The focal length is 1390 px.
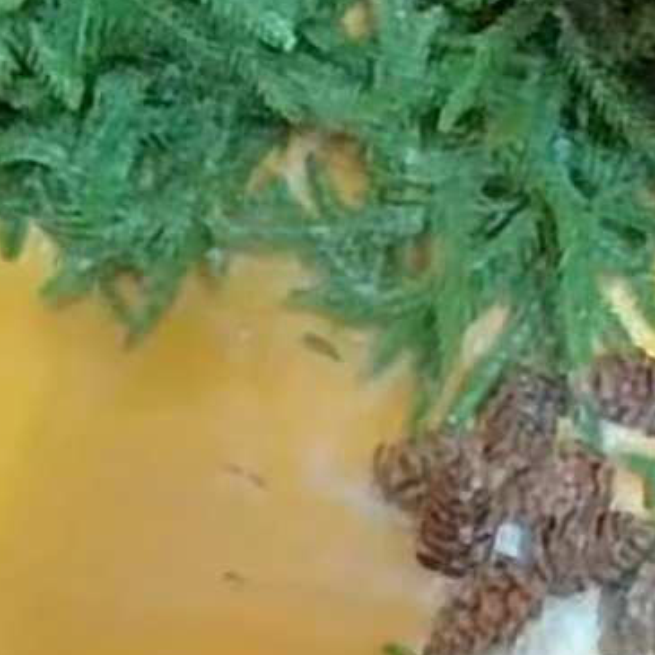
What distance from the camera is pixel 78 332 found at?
45.7 cm

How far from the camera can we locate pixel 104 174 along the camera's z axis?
0.428 m

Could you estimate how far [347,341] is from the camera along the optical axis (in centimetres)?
44.1

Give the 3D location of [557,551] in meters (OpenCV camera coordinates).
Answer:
(0.063, 0.062, 0.381)

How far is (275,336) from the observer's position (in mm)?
452

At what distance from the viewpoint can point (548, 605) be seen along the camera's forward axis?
0.386m

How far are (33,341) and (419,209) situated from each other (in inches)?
5.13

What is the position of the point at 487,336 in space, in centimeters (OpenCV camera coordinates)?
(5.0, 0.3, 43.0)

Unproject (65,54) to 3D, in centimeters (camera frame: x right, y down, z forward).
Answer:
(-7.4, -7.8, 40.9)

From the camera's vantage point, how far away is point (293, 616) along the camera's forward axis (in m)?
0.399

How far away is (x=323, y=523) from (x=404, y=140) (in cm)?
11.8

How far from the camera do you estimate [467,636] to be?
14.81 inches

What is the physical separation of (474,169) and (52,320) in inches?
5.69

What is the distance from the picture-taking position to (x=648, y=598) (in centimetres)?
37.1

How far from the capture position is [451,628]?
0.378 meters
